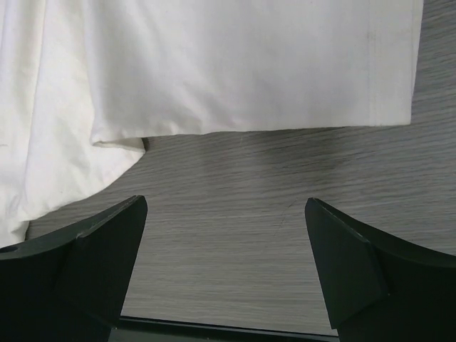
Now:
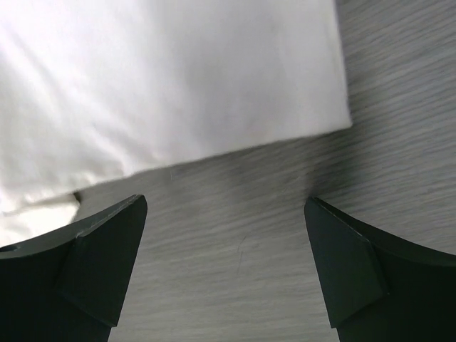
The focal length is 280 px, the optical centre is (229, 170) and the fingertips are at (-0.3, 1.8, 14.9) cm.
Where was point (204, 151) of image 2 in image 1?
[279, 125]
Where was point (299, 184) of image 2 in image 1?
[350, 166]
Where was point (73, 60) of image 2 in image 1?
[185, 26]
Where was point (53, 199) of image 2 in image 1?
[130, 142]
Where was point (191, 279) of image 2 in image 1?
[229, 237]
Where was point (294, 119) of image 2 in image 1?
[364, 110]
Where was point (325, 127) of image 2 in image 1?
[387, 121]
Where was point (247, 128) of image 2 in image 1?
[321, 112]
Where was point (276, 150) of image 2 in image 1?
[340, 134]
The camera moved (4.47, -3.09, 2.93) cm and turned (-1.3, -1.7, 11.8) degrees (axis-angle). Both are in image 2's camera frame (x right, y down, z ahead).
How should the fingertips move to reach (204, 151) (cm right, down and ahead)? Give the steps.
In image 1: (279, 125)
Lens distortion: small
Corrected for the turn = (279, 125) rotated by (1.3, 1.7, -11.8) degrees = (277, 108)
Disparity in x = 277 - 204 = 73 px
Pixels from centre = 277 - 229 = 48 px
Depth = (focal length · move right - pixels from centre · move ahead) / disparity = (280 · 4.47 - 48 · 2.93) / 73 = (1251.6 - 140.64) / 73 = 1110.96 / 73 = 15.2 cm
Right of the camera = (x - centre x) · depth / focal length = (204 - 229) · 15.2 / 280 = -1.4 cm
Down from the camera = (y - centre y) · depth / focal length = (151 - 170) · 15.2 / 280 = -1.0 cm
From the fingertips = (right, down, depth) - fingertips = (-1.4, -1.0, 15.2) - (-0.3, 1.8, 14.9) = (-1.1, -2.8, 0.3) cm
Between the fingers? no
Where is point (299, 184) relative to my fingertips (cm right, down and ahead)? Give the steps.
In image 1: (350, 166)
Lens distortion: small
Corrected for the turn = (350, 166) rotated by (1.3, 1.7, -11.8) degrees = (356, 134)
Disparity in x = 356 - 299 = 57 px
Pixels from centre = 356 - 229 = 127 px
Depth = (focal length · move right - pixels from centre · move ahead) / disparity = (280 · 4.47 - 127 · 2.93) / 57 = (1251.6 - 372.11) / 57 = 879.49 / 57 = 15.4 cm
Right of the camera = (x - centre x) · depth / focal length = (299 - 229) · 15.4 / 280 = 3.9 cm
Down from the camera = (y - centre y) · depth / focal length = (184 - 170) · 15.4 / 280 = 0.8 cm
From the fingertips = (right, down, depth) - fingertips = (3.9, 0.8, 15.4) - (-0.3, 1.8, 14.9) = (4.2, -1.0, 0.5) cm
Between the fingers? maybe
